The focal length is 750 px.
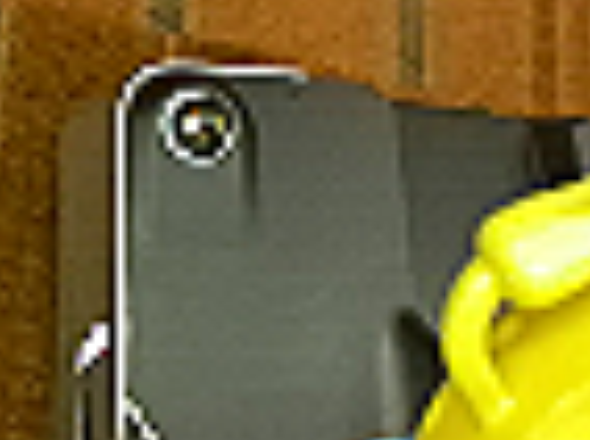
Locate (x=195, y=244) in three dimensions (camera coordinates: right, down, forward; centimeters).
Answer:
(-7.0, 1.7, 51.9)

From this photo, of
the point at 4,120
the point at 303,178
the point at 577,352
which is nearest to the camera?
the point at 577,352

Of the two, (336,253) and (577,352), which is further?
(336,253)

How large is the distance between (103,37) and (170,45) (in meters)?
0.08

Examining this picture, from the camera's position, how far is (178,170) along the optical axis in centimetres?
52.7

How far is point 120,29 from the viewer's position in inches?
33.12

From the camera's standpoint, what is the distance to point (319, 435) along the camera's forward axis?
0.50m

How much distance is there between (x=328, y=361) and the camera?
52.3 cm

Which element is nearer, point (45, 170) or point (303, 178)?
point (303, 178)

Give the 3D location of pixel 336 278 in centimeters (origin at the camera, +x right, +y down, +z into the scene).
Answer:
(2.9, 4.2, 54.7)

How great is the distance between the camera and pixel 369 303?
55.0 centimetres

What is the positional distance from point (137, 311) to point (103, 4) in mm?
474

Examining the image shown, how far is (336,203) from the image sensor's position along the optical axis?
567 millimetres

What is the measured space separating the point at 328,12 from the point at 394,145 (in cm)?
41.9

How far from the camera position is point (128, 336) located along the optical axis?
481 mm

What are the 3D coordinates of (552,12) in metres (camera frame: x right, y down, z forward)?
(0.376, -0.304, 1.139)

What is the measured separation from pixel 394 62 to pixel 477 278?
2.951ft

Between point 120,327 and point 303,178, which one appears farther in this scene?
point 303,178

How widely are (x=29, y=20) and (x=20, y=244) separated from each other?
0.24m

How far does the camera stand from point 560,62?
3.718ft

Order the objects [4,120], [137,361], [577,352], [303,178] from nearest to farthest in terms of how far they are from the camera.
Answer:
[577,352] → [137,361] → [303,178] → [4,120]

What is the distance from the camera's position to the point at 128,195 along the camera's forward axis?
510mm
